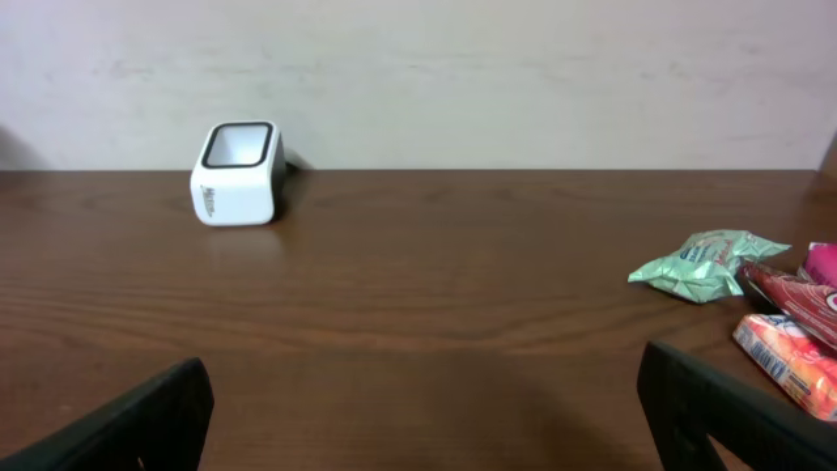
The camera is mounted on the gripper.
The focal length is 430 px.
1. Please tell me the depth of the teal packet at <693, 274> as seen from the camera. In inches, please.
13.6 inches
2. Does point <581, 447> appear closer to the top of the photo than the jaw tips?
no
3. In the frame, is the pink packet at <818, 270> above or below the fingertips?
above
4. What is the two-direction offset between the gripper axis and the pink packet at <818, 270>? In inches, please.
right 12.7 inches, down 3.8 inches
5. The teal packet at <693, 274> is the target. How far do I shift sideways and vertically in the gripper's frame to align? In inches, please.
right 9.0 inches, down 4.0 inches
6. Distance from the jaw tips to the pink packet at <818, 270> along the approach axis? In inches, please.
8.9 inches
